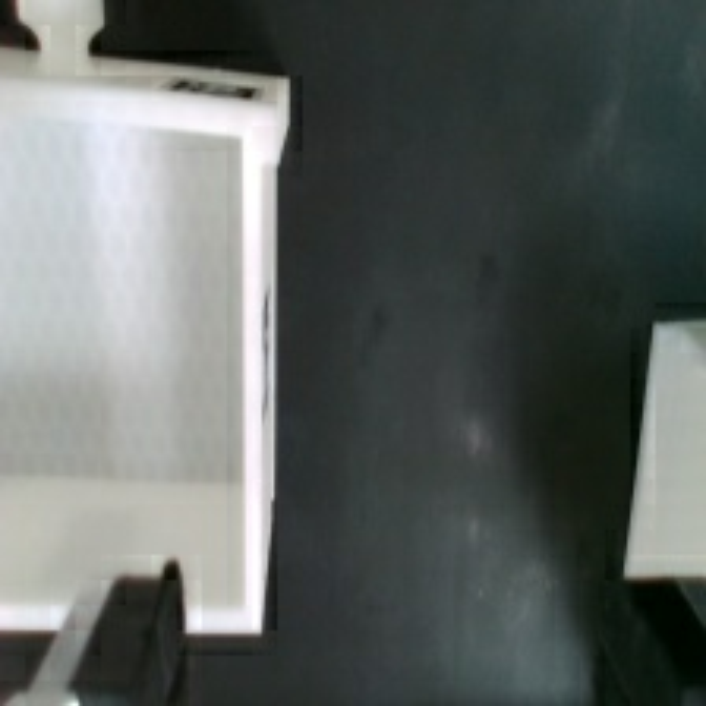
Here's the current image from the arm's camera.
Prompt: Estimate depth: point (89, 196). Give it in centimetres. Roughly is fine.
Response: ~15 cm

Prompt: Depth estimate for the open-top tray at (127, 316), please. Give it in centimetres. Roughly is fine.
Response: ~16 cm

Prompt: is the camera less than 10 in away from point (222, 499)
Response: Yep

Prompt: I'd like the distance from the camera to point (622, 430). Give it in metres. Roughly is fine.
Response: ~0.19 m

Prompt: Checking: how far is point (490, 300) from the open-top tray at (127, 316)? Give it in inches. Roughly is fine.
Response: ~5 in

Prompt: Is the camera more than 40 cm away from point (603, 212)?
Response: Nope

